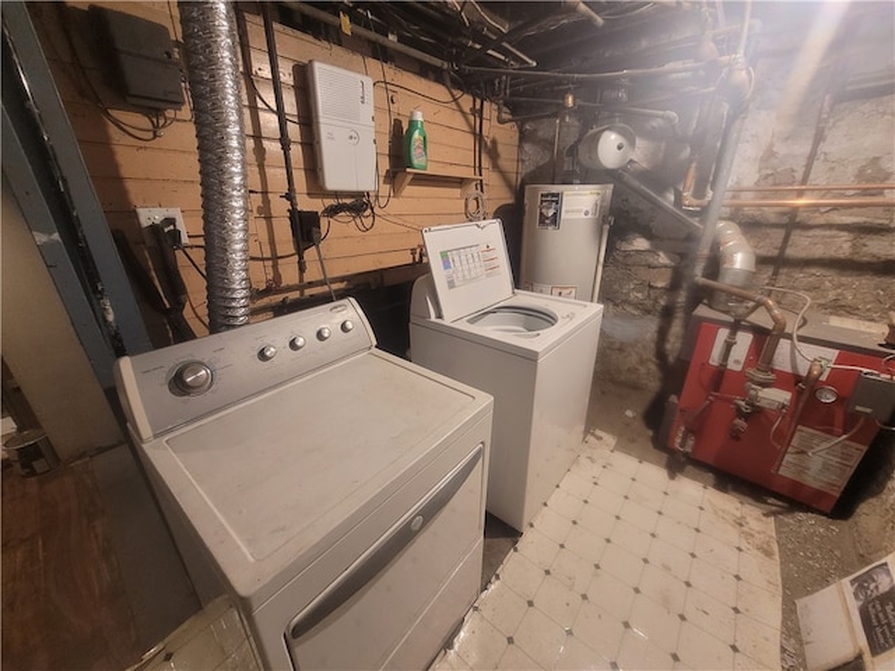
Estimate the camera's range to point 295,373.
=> 1.205m.
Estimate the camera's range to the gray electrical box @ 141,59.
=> 1.170m.
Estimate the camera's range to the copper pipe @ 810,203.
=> 1.725m.
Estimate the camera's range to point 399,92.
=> 1.859m.
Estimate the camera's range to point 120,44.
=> 1.132m.
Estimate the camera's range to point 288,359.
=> 1.194m.
